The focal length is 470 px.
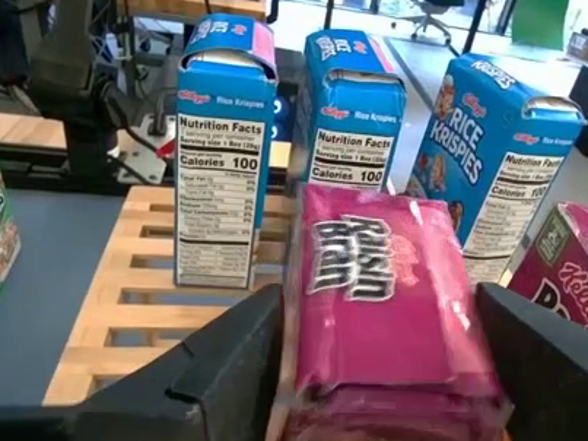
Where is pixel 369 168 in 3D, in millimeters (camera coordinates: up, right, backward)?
(24, 36, -219)

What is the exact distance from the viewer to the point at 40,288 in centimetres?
47.7

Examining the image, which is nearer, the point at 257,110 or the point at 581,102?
the point at 257,110

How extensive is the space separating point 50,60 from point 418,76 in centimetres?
366.2

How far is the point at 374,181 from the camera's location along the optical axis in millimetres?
224

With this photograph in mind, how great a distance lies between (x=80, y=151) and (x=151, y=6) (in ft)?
3.420

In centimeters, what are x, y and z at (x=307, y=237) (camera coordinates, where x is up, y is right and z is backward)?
(-0.4, 0.3, -10.9)

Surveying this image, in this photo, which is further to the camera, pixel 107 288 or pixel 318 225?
pixel 107 288

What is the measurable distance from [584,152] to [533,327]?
3.542 m

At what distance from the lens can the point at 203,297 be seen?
0.872ft

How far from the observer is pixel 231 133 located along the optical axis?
20.7cm

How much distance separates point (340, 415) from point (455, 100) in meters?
0.222

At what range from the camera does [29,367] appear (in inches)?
16.08

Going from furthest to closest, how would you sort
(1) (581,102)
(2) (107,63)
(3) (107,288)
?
(1) (581,102)
(2) (107,63)
(3) (107,288)

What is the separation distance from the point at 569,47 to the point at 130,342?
542.8 cm

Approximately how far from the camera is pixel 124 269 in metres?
0.272

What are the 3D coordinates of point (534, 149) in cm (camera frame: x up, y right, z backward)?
(3.4, 11.5, -21.7)

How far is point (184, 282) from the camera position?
10.01 inches

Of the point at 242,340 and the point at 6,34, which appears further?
the point at 6,34

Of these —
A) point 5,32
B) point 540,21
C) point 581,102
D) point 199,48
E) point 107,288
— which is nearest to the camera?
point 199,48

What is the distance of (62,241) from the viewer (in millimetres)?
533

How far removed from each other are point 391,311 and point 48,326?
17.02 inches

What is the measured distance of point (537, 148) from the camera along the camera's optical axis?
0.216m
